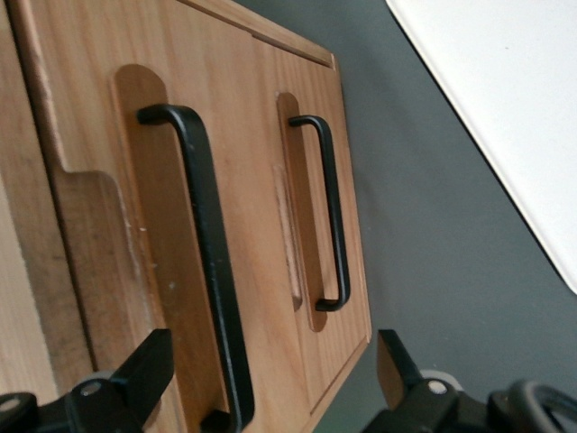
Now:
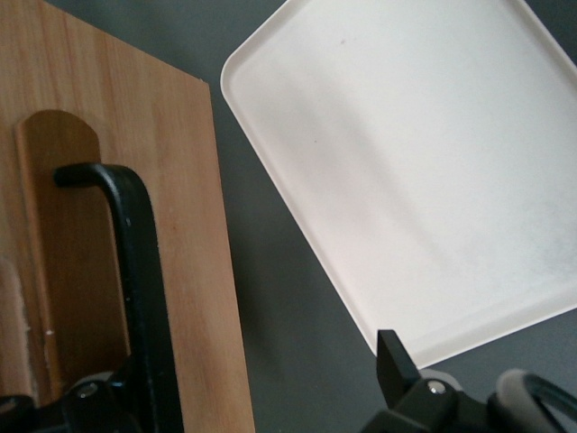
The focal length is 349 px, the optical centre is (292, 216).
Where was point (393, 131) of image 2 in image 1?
out of view
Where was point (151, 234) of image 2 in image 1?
moved
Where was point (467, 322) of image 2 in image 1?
out of view
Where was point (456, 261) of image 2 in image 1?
out of view
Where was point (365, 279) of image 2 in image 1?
[562, 206]
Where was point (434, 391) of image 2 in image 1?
on the gripper
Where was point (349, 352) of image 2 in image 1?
[529, 287]
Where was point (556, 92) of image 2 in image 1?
out of view
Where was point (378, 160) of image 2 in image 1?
out of view
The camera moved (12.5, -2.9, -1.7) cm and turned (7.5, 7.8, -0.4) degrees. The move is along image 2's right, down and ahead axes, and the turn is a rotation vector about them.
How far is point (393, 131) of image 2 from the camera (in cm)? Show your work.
Same point in image 1: out of view, so can't triangulate
Depth ~ 33.6 cm
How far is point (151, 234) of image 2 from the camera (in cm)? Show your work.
Same point in image 1: it moved, so can't triangulate
Depth ~ 12.9 cm
